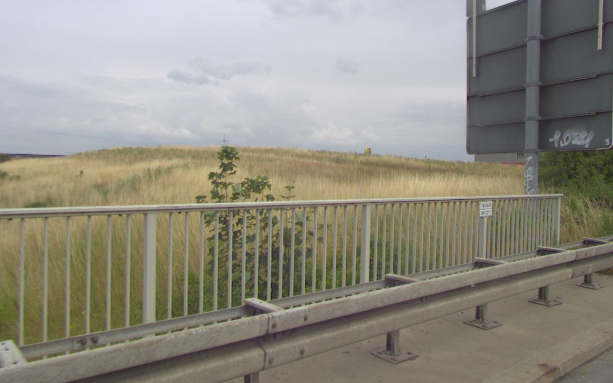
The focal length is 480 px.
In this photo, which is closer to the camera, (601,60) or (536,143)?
(601,60)

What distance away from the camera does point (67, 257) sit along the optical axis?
1555 centimetres

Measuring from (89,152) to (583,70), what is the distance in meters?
59.0

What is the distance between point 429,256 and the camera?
763 centimetres

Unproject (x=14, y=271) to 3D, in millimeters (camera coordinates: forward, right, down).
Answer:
(14824, -8938, 2355)

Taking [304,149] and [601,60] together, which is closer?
[601,60]

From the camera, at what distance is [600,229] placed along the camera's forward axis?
7.88m

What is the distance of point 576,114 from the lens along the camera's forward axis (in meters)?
10.3

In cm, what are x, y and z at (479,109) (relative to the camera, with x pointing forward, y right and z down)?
(1246, 447, -204)

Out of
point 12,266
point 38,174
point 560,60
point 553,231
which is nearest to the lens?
point 553,231

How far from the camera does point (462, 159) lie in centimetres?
4507

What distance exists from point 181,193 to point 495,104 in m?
11.8

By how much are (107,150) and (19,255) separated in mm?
45436

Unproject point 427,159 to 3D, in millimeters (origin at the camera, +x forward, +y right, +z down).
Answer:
(43995, 11053, -2817)

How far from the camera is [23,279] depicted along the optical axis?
14.5 metres

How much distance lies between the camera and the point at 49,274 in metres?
13.8

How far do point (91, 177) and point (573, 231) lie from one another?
29.6 metres

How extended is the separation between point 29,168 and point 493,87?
4407 cm

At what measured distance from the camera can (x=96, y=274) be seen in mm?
13323

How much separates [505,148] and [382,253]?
602 cm

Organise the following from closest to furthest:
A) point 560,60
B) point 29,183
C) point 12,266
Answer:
point 560,60 < point 12,266 < point 29,183

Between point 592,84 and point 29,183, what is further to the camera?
point 29,183

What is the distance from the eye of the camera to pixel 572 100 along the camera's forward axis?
10.4 meters
